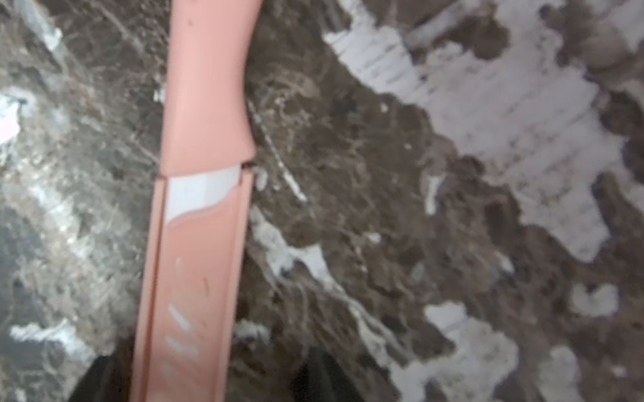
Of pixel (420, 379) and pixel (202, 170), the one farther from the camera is pixel (420, 379).
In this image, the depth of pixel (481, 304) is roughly 0.111m.
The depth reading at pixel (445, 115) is 0.102m.
